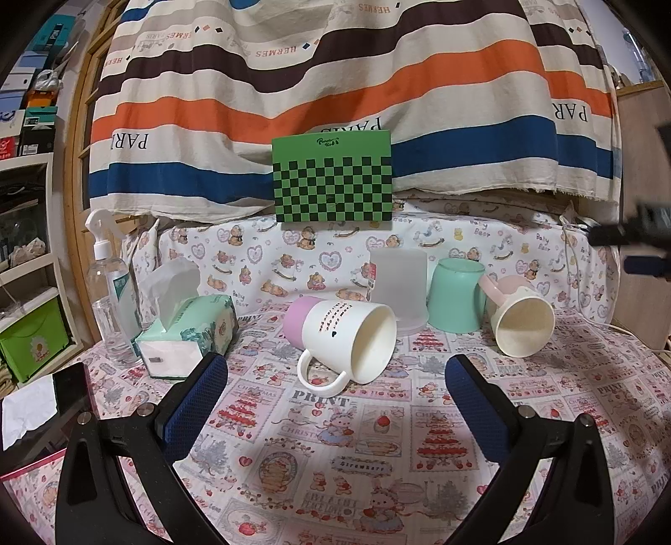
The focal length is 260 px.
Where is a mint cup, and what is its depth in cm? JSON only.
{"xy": [455, 296], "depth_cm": 31.7}
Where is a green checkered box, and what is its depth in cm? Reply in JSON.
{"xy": [334, 180], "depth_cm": 34.7}
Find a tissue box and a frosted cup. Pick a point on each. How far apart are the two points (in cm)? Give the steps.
Tissue box: pixel (185, 336), depth ≈ 23.3 cm
Frosted cup: pixel (399, 291), depth ≈ 34.0 cm
Offset in the image plane ≈ 24.6 cm
Depth offset = 34.0 - 23.3 = 10.7 cm
Total distance = sqrt(offset in the image plane^2 + depth offset^2) = sqrt(24.6^2 + 10.7^2) = 26.8 cm
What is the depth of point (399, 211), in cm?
47.2
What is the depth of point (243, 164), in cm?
41.4
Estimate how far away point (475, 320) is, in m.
0.32
